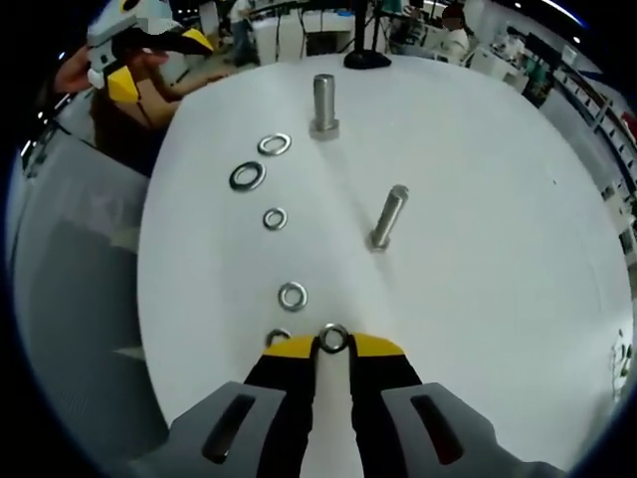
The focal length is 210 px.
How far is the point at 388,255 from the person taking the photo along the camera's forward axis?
14.6 cm

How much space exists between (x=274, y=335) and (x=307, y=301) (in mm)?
32

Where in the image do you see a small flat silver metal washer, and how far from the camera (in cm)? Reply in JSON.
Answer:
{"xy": [333, 340], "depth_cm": 12.3}

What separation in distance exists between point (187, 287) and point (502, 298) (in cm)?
25.7

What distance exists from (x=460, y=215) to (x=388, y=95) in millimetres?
216

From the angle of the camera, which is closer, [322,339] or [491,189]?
[322,339]

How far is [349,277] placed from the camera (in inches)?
5.51

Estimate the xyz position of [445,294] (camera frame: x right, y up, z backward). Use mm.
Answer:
(86, -37, -131)

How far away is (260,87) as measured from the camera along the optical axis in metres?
0.27

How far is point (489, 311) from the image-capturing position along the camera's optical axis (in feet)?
0.40

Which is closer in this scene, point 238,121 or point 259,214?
point 259,214

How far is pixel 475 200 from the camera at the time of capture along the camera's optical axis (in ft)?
0.54

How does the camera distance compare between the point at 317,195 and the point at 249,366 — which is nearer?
the point at 249,366

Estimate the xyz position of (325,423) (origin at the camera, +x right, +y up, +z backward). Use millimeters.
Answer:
(0, -116, -98)

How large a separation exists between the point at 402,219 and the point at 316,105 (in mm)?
132

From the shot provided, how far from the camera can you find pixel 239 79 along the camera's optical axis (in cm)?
30.7

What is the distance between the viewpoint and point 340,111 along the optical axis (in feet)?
0.74

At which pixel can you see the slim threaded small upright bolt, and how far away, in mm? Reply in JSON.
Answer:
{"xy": [388, 218], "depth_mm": 111}

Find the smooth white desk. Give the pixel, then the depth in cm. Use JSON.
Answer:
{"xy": [478, 199], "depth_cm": 16.6}

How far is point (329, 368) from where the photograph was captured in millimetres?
115
